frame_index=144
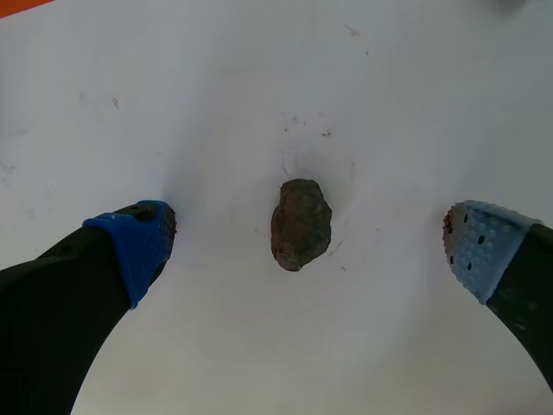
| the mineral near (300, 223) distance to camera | 103 mm. |
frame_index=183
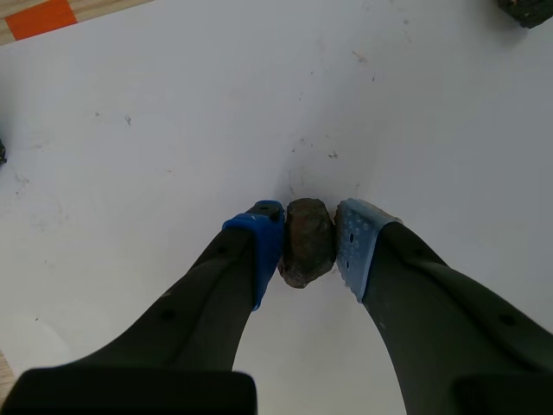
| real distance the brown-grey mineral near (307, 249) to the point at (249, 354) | 53 mm. |
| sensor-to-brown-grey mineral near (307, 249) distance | 119 mm. |
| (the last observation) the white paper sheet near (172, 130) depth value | 111 mm. |
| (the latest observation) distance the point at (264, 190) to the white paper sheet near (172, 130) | 36 mm. |
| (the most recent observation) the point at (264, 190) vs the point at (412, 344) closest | The point at (412, 344). |
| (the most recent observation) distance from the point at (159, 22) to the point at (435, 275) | 106 mm. |
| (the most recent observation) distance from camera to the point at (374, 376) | 141 mm. |
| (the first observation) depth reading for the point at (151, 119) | 108 mm. |
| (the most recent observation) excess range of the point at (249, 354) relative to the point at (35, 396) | 84 mm. |
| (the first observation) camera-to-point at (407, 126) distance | 111 mm. |
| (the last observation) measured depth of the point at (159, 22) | 101 mm. |
